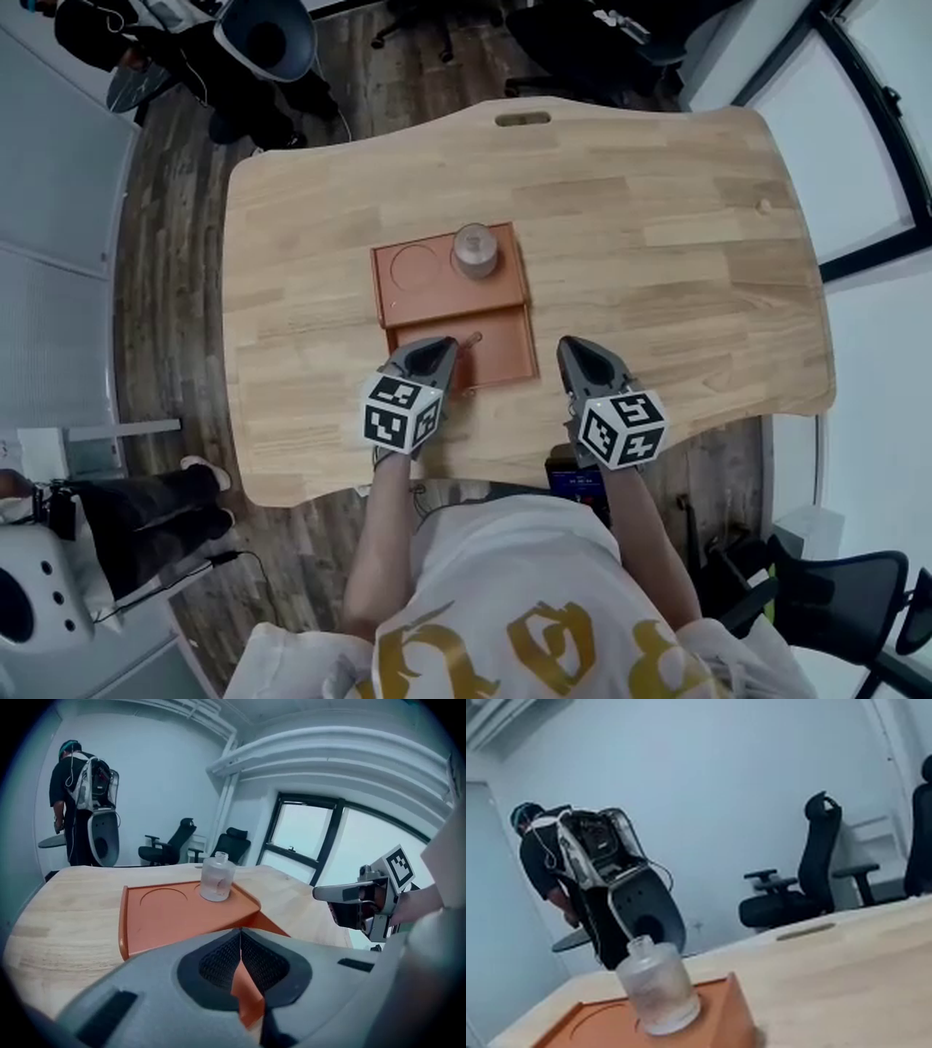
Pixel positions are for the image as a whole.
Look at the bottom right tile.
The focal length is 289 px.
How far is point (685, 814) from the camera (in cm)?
212.5
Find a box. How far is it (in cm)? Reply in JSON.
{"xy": [632, 1033], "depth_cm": 30.6}
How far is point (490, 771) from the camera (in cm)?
237.2
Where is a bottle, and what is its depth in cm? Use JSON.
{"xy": [656, 981], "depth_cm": 27.3}
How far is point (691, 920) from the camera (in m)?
2.334
